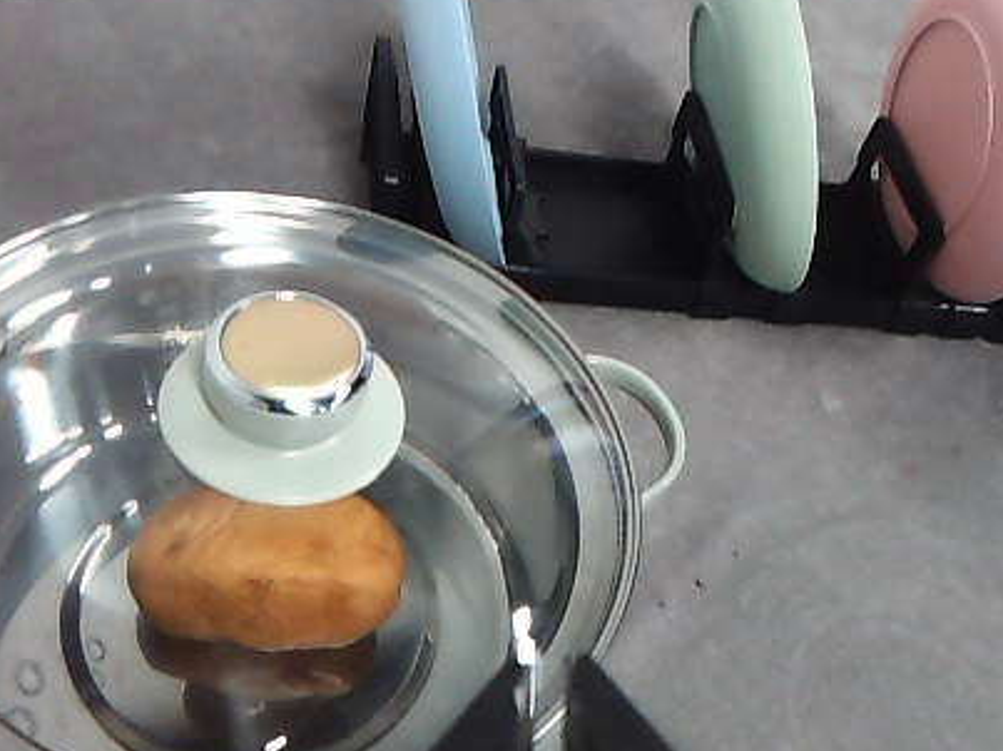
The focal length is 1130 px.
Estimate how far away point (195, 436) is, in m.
0.321
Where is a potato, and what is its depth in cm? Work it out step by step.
Position in the image: (252, 575)
Edge pixels: (130, 564), (401, 577)
Size in the image = sqrt((401 - 130)^2 + (577 - 564)^2) = 271 px
Actual size ≈ 9.2 cm
Distance from the camera = focal length * actual size / size in the image = 1130 * 9.2 / 271 = 38.4 cm
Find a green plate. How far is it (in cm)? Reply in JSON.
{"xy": [750, 48], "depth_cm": 52.4}
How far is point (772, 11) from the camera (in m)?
0.511
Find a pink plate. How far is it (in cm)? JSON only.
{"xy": [989, 95], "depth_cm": 58.5}
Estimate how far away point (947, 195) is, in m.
0.637
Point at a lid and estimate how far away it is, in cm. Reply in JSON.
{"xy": [3, 463], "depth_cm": 38.6}
